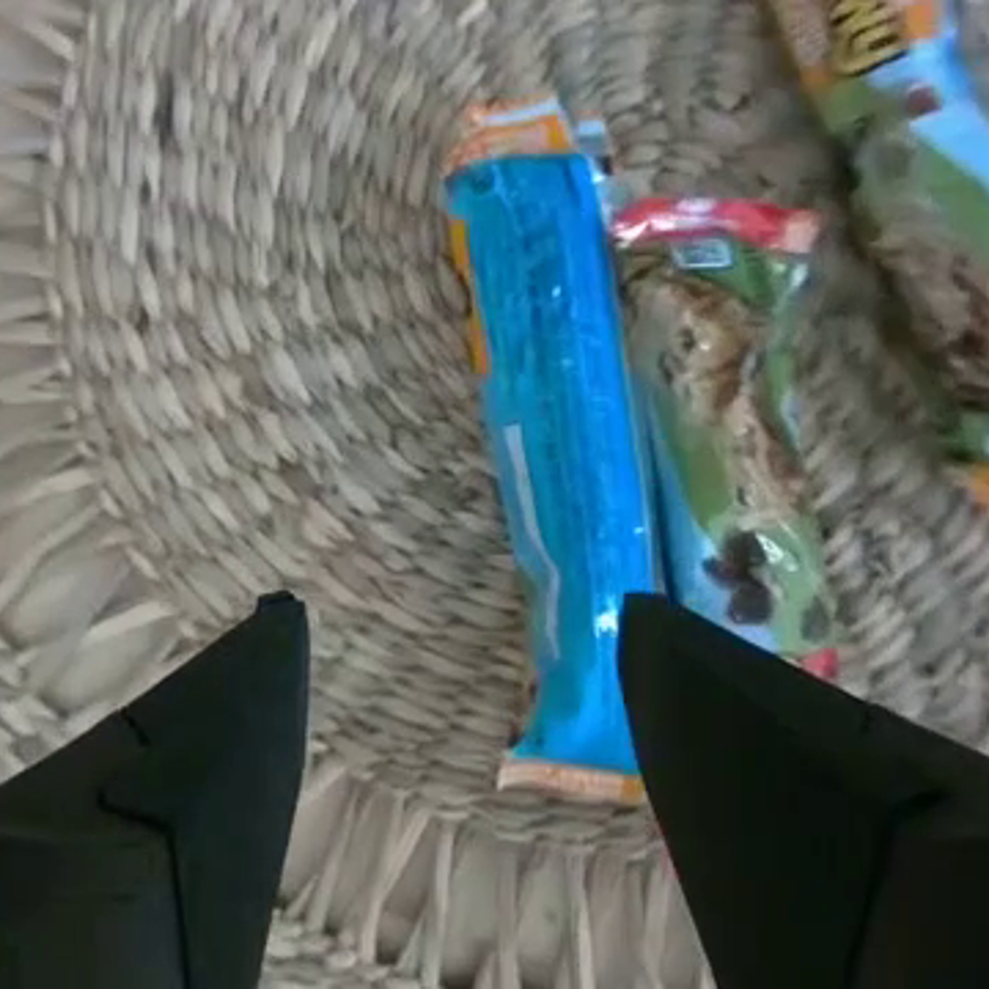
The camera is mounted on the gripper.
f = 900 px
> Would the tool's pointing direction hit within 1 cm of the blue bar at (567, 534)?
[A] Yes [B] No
[B]
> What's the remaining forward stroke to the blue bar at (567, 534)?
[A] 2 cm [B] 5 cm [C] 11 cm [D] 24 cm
[B]
